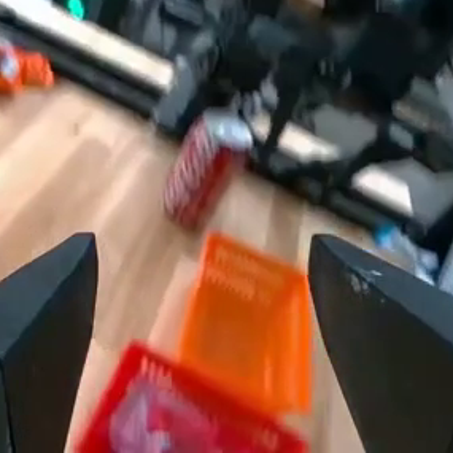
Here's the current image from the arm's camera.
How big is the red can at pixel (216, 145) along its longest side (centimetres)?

13 centimetres.

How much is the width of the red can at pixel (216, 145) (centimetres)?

6 centimetres.

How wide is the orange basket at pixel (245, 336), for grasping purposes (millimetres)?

117 millimetres.

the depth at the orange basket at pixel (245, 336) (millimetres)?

502 millimetres.

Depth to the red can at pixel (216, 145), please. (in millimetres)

523 millimetres.

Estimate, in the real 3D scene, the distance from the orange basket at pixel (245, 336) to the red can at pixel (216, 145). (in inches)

7 inches.

